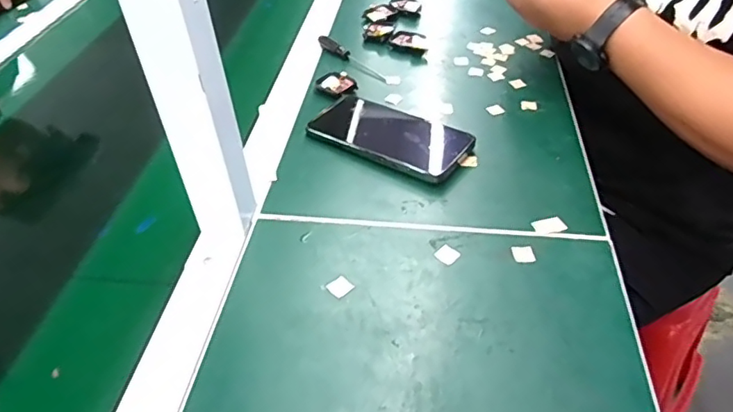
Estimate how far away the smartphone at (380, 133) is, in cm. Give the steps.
Edges: (318, 114), (461, 162)
Physical size parallel to the image plane ≈ 15.5 cm
Size in pixels = √((461 − 318)² + (162 − 114)²) = 151 px
Focal length ≈ 540 px
Depth = focal length × physical size ÷ size in pixels = 540 × 15.5 ÷ 151 = 55.4 cm
